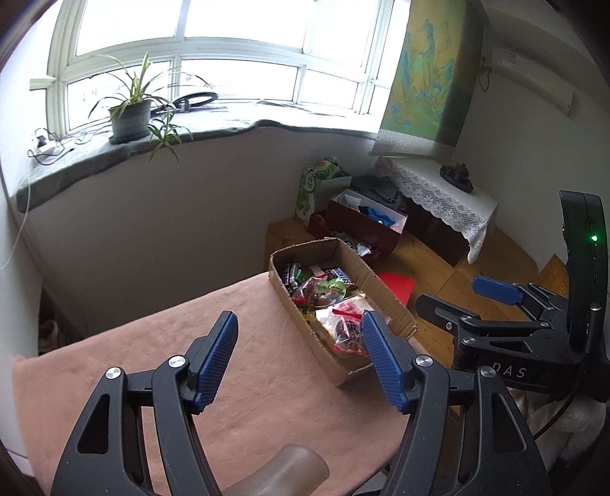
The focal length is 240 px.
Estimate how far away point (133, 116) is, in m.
0.455
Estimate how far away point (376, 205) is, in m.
0.968
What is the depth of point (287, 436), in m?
0.251
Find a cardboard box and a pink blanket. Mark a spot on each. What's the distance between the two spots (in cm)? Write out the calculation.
Cardboard box: at (346, 219), depth: about 89.5 cm
Pink blanket: at (276, 396), depth: about 29.7 cm
Difference across the image: about 40.2 cm
Depth difference = 89.5 - 29.7 = 59.8 cm
Distance = sqrt(difference across the image^2 + depth difference^2) = sqrt(40.2^2 + 59.8^2) = 72.1 cm
